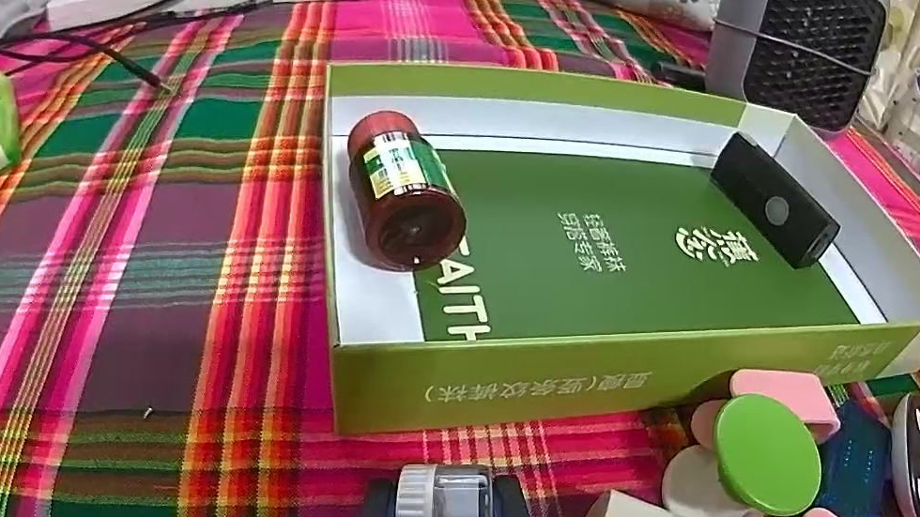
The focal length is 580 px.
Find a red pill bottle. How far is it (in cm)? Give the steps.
Location: (406, 191)
Edge pixels: (356, 200), (449, 179)
Apparent size = √((449 − 356)² + (200 − 179)²) = 95 px
True size ≈ 2.9 cm
Distance = focal length × true size / apparent size = 580 × 2.9 / 95 = 17.7 cm
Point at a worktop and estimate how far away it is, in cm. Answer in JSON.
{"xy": [64, 365], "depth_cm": 14.8}
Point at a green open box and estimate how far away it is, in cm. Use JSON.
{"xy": [590, 365], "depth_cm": 13.5}
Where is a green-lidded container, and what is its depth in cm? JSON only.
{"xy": [765, 456], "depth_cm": 12.0}
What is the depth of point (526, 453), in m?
0.15
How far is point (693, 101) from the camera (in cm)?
23.7
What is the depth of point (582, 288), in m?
0.19
